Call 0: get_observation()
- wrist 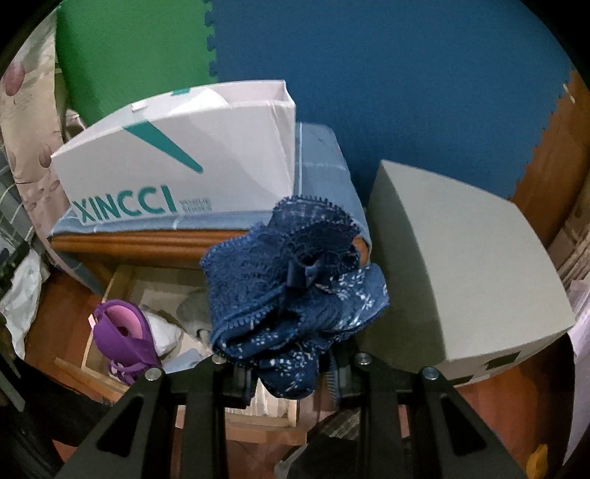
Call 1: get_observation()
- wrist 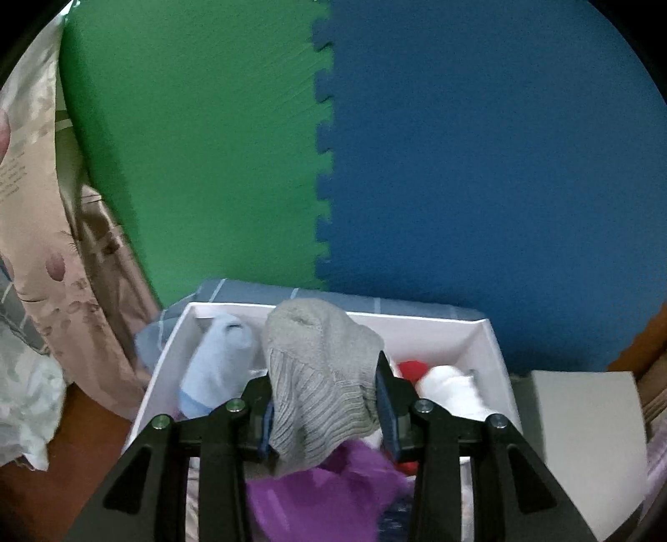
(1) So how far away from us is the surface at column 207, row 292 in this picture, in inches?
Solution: 15.9 inches
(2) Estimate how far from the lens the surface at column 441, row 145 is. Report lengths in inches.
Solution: 10.9 inches
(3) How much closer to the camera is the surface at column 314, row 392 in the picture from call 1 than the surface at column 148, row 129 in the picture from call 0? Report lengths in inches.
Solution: 2.1 inches
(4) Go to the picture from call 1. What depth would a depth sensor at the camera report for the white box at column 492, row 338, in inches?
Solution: 8.8 inches
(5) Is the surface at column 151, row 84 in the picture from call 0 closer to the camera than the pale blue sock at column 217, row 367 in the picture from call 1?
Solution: no
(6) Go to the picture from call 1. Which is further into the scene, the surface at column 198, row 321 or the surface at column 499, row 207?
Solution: the surface at column 499, row 207
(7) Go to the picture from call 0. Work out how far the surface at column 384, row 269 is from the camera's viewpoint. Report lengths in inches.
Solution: 14.8 inches
